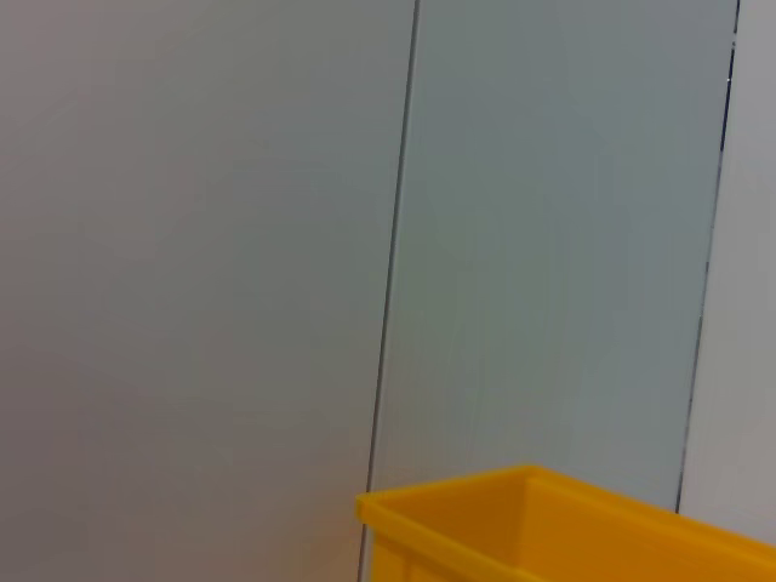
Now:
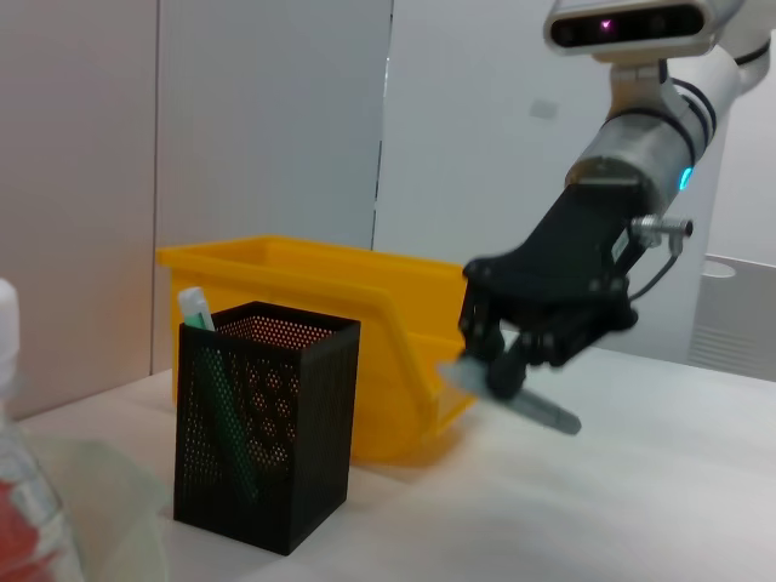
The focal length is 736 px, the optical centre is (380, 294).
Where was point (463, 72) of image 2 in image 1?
out of view
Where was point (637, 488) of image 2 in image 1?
out of view
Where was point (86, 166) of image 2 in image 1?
[281, 368]
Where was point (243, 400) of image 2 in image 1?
out of view
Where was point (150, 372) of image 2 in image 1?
out of view
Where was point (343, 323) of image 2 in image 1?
out of view
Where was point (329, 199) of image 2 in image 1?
[624, 395]
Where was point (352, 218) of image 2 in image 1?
[656, 420]
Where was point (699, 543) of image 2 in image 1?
out of view
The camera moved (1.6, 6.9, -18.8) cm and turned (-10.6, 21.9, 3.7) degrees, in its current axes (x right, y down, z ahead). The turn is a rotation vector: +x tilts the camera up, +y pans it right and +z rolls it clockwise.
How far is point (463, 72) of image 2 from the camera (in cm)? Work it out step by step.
Same point in image 1: out of view, so can't triangulate
Estimated depth ≈ 90.1 cm
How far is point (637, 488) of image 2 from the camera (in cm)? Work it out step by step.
Same point in image 1: out of view, so can't triangulate
Estimated depth ≈ 49.5 cm
